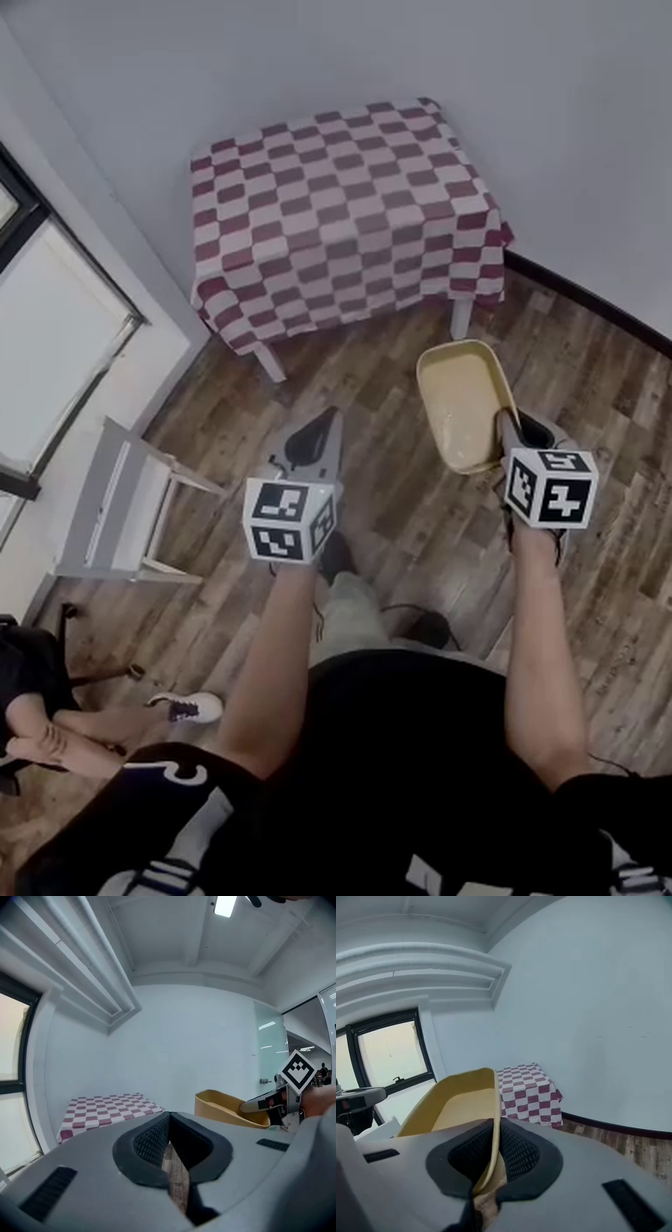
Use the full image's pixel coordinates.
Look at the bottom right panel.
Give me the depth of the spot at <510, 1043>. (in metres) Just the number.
1.557

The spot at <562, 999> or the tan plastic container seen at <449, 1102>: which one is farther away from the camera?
spot at <562, 999>

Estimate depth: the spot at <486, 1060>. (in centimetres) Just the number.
154.5

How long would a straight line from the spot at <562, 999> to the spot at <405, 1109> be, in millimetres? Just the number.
2169

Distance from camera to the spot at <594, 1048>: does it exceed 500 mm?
yep

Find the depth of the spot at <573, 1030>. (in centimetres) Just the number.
91.3

